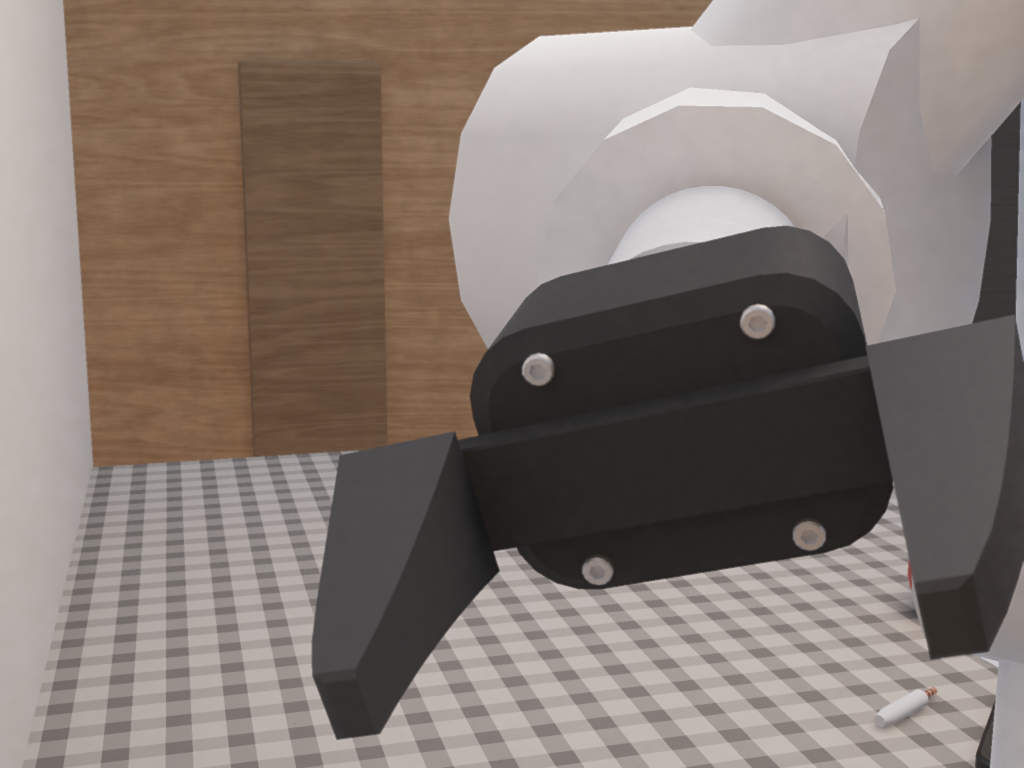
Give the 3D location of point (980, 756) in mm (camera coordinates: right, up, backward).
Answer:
(209, -166, -547)

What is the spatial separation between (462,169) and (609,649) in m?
0.408

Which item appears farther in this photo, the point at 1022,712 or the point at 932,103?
the point at 1022,712

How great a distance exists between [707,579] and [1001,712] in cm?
39.3

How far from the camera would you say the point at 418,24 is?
115.42 inches

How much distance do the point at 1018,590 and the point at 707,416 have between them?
0.747 feet

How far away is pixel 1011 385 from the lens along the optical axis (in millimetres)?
153

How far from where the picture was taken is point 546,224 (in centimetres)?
32.1

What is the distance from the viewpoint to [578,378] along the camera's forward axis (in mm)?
189

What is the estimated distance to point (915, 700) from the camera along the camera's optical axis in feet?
1.986

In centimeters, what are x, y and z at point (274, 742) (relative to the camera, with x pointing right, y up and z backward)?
(-11.2, -16.9, -57.7)

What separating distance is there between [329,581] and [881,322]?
0.163m

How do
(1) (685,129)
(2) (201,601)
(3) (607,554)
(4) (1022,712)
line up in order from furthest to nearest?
(2) (201,601)
(4) (1022,712)
(1) (685,129)
(3) (607,554)

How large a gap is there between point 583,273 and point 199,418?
3007 millimetres

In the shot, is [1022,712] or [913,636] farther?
[913,636]

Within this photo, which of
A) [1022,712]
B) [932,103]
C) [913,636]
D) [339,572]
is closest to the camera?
[339,572]

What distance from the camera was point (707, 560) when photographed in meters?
0.195

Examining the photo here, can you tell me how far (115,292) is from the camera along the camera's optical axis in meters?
3.054

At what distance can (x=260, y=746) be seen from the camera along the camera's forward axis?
1.882 feet

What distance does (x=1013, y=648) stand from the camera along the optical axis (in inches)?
14.99

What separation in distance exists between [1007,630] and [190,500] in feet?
2.366

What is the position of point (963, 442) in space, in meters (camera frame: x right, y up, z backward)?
(0.053, -0.007, -0.145)

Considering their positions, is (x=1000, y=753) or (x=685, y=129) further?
(x=1000, y=753)
